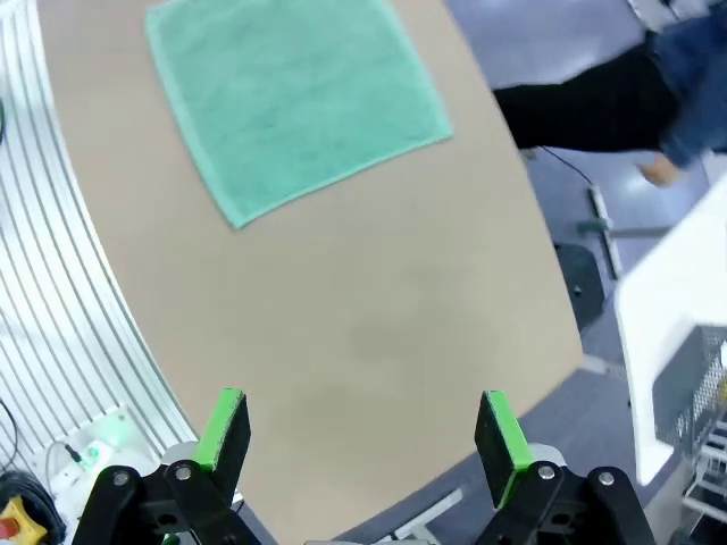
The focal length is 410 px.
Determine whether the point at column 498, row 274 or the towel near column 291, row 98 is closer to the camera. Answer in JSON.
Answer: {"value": "towel near column 291, row 98"}
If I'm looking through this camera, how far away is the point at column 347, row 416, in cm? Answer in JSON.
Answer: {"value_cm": 52}
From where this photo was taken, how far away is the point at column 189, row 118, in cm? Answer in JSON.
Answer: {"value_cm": 44}
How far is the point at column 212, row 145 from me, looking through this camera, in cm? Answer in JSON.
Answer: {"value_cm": 45}
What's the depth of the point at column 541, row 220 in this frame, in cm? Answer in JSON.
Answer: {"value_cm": 62}
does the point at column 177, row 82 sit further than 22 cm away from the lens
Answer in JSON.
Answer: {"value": true}
